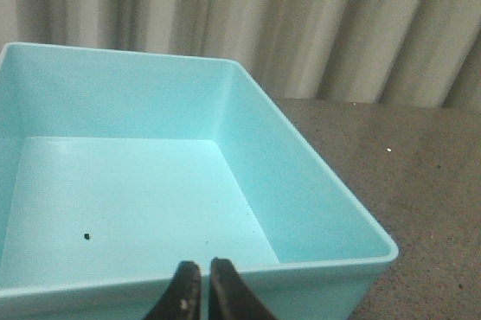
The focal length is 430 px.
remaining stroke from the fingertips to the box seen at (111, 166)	12.8 in
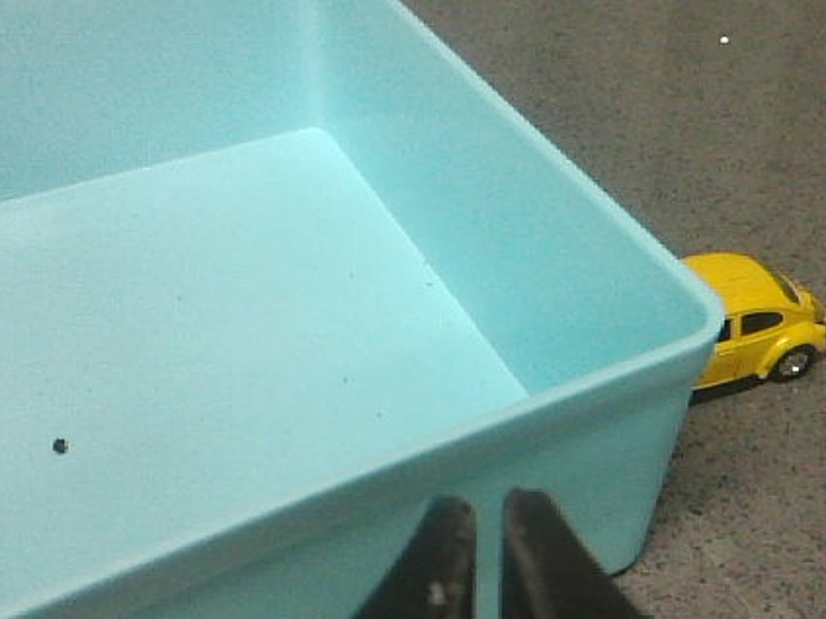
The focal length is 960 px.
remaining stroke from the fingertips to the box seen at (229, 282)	11.4 in
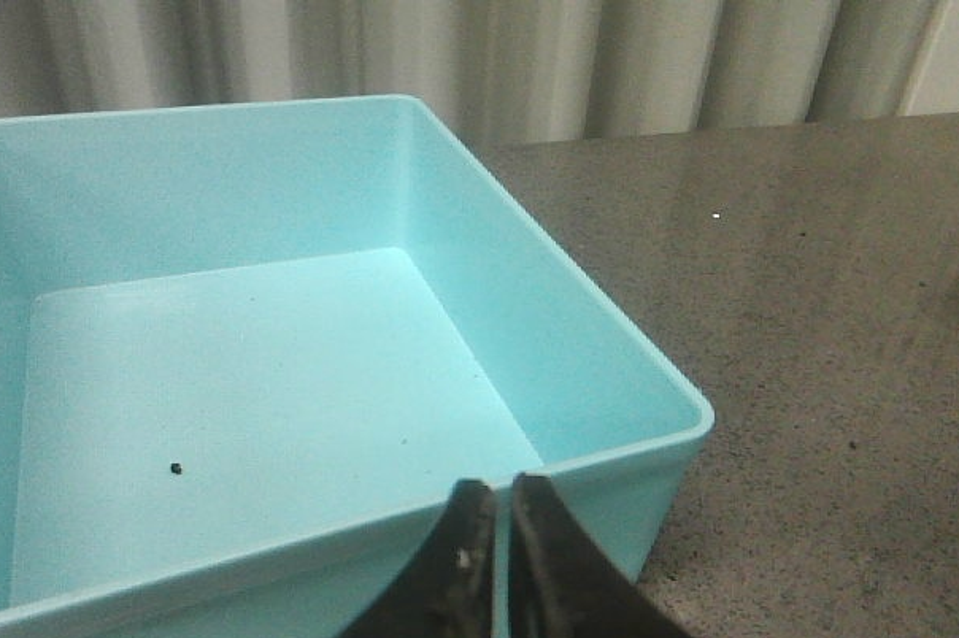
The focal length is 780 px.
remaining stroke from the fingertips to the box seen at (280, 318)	12.8 in
